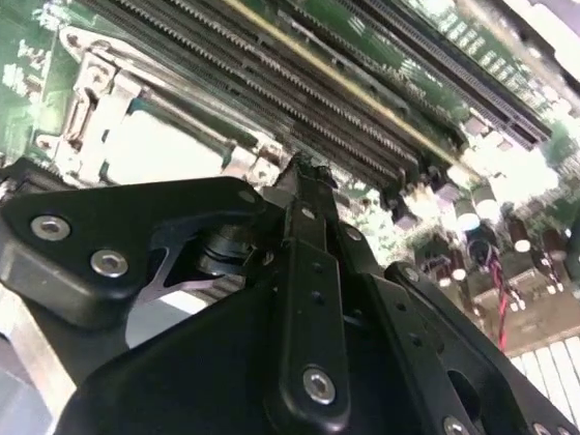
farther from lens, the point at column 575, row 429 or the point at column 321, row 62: The point at column 321, row 62.
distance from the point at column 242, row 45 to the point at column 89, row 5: 51 millimeters.
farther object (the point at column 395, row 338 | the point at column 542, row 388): The point at column 542, row 388.
